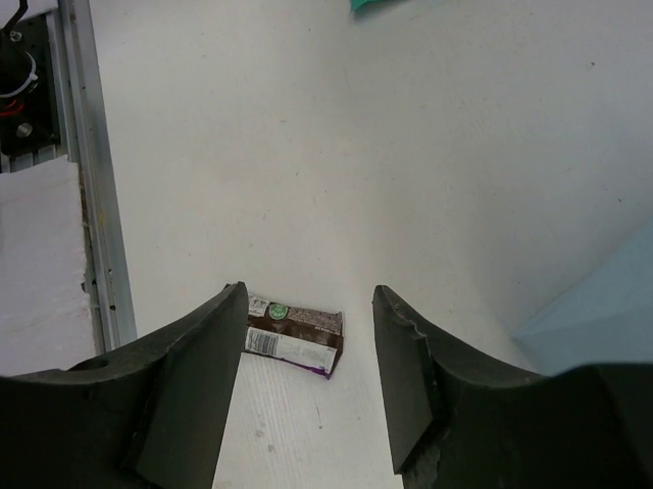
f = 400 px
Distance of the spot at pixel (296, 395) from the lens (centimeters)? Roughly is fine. approx. 36 centimeters
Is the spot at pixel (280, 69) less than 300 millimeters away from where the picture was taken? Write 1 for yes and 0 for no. 0
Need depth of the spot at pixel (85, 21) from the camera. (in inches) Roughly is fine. approx. 21 inches
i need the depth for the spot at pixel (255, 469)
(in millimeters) approx. 348 millimeters
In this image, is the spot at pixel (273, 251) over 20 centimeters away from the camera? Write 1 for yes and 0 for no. 1
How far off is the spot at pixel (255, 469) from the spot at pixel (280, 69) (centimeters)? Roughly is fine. approx. 42 centimeters
